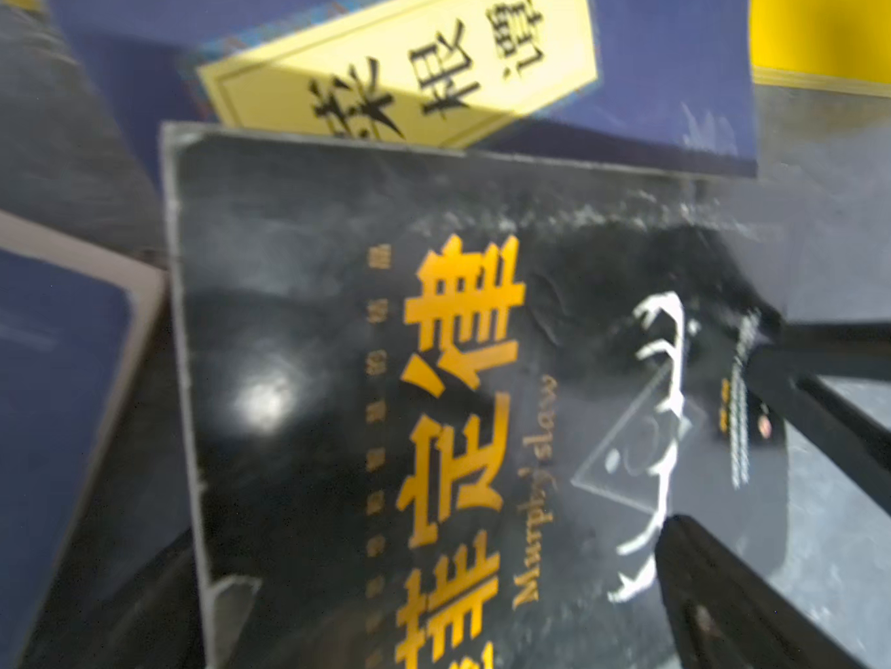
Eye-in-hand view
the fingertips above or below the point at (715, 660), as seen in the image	above
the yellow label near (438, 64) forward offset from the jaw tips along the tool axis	0.037m
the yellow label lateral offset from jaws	0.002m right
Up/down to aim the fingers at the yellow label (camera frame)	up
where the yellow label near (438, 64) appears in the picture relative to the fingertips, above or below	above
